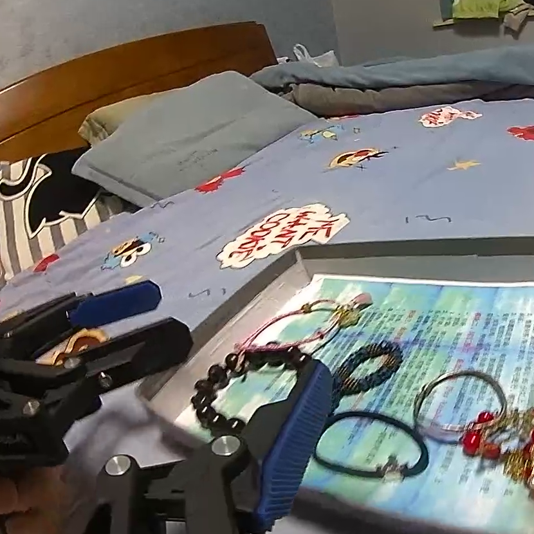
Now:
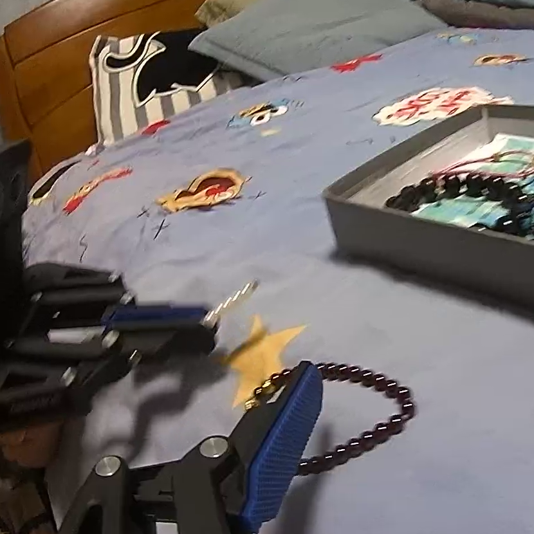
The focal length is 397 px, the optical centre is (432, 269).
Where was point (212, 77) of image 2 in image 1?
[95, 202]
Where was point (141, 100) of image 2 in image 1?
[33, 230]
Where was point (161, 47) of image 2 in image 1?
[47, 171]
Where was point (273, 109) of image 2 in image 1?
[140, 247]
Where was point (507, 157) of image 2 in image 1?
[317, 307]
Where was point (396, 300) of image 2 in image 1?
hidden
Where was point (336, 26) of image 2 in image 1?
[204, 137]
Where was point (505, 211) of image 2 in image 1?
[298, 383]
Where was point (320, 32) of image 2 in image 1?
[188, 146]
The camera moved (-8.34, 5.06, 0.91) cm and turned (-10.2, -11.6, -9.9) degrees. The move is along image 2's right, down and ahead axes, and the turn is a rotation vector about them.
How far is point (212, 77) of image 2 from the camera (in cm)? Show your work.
Match in image 1: (95, 202)
Lens distortion: too large to triangulate
Depth by eye ≈ 80.7 cm
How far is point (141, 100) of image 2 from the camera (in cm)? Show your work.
Match in image 1: (33, 230)
Lens distortion: too large to triangulate
Depth by eye ≈ 71.8 cm
